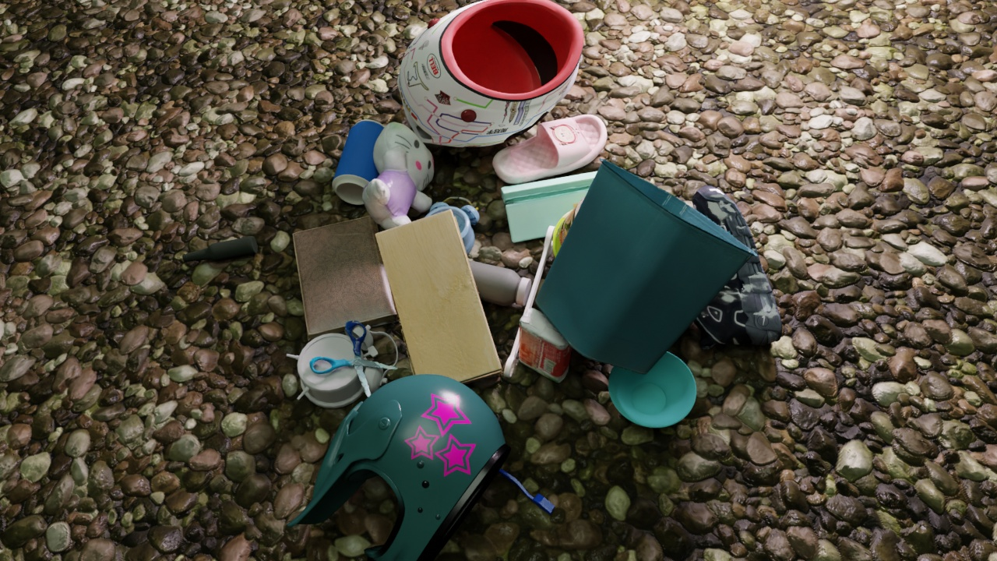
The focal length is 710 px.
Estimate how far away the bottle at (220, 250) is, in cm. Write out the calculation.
Opposite edges: (182, 259), (257, 243)
Real span across the line of sight ≈ 13.1 cm
Apparent span = √((257 - 182)² + (259 - 243)²) = 77 px
Depth = focal length × real span / apparent span = 710 × 13.1 / 77 = 120.8 cm
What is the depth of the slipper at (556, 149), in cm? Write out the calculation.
Opposite edges: (492, 163), (607, 134)
Real span across the line of sight ≈ 21.3 cm
Apparent span = √((607 - 492)² + (163 - 134)²) = 119 px
Depth = focal length × real span / apparent span = 710 × 21.3 / 119 = 127.1 cm
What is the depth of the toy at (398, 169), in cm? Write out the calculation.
Opposite edges: (410, 128), (385, 228)
Real span across the line of sight ≈ 17.6 cm
Apparent span = √((410 - 385)² + (228 - 128)²) = 103 px
Depth = focal length × real span / apparent span = 710 × 17.6 / 103 = 121.3 cm
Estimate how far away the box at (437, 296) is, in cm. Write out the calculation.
Opposite edges: (417, 219), (464, 382)
Real span across the line of sight ≈ 25.2 cm
Apparent span = √((464 - 417)² + (382 - 219)²) = 170 px
Depth = focal length × real span / apparent span = 710 × 25.2 / 170 = 105.2 cm
